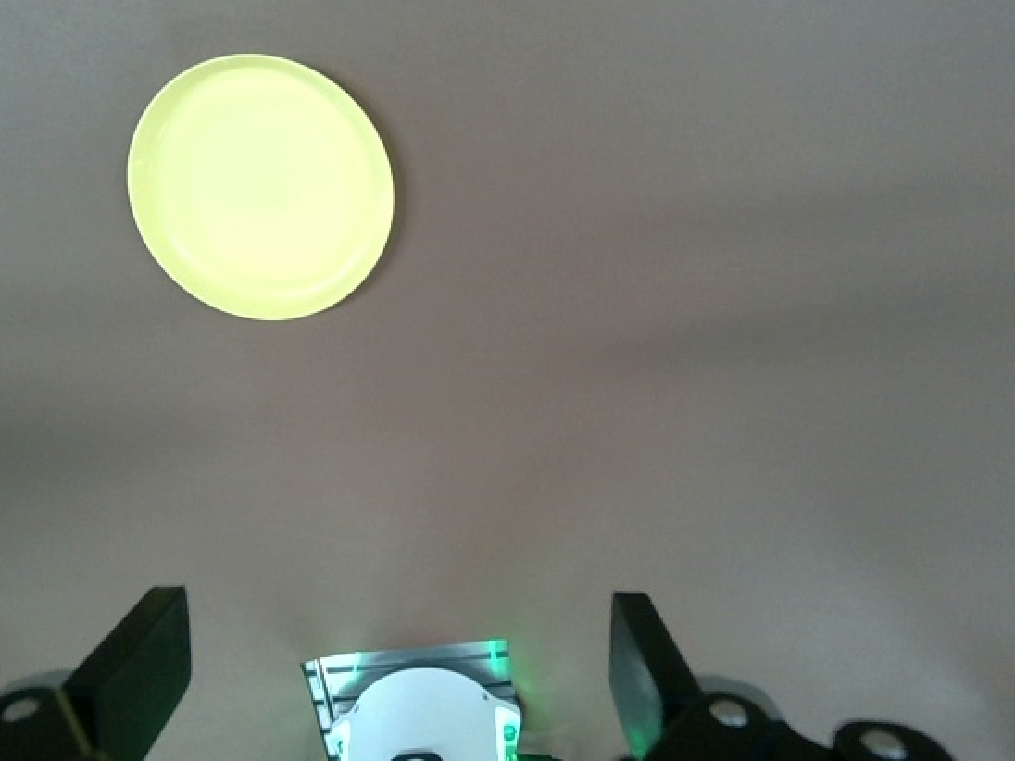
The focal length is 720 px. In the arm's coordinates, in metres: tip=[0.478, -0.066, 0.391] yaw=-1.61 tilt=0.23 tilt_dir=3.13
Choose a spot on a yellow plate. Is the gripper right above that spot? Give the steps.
Yellow plate: pixel (258, 165)
Going straight down, the gripper lands at: (431, 248)
Gap right in the image ≈ -0.121 m
Gap up in the image ≈ 0.062 m
Image right, in the arm's axes = (cos(yaw), sin(yaw)) = (cos(-1.61), sin(-1.61)) = (-0.039, -0.999)
Image up, in the arm's axes = (-sin(yaw), cos(yaw)) = (0.999, -0.039)
Move = gap right · image right + gap up · image up = -0.121 · (-0.039, -0.999) + 0.062 · (0.999, -0.039) = (0.067, 0.118) m
Target = tip + move = (0.478, -0.066) + (0.067, 0.118) = (0.545, 0.052) m
Distance to move = √(0.067² + 0.118²) = 0.136 m
Lined up (within 0.02 m)? 0.136 ≥ 0.02, so no
